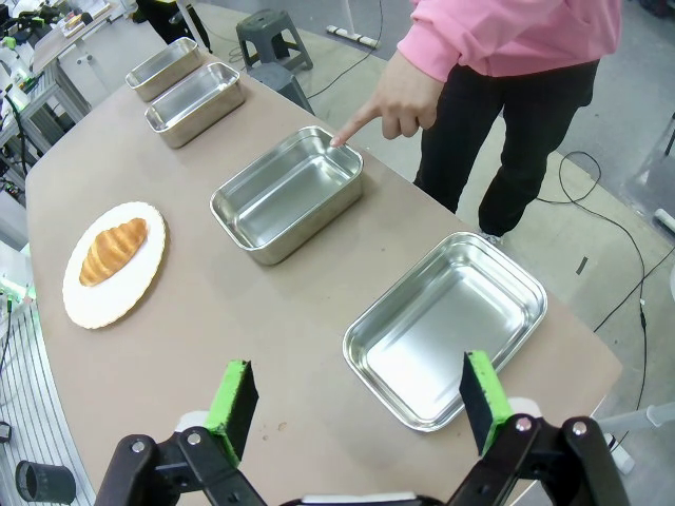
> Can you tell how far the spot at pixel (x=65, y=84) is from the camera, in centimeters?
Approximately 174.9 cm
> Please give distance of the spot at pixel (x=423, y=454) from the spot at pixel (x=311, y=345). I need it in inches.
Approximately 6.6 in
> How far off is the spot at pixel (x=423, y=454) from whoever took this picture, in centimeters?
Approximately 33.2 cm
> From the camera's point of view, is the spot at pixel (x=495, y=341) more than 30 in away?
No
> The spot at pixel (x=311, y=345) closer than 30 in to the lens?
Yes
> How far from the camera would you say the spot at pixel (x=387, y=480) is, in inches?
Approximately 12.9 in
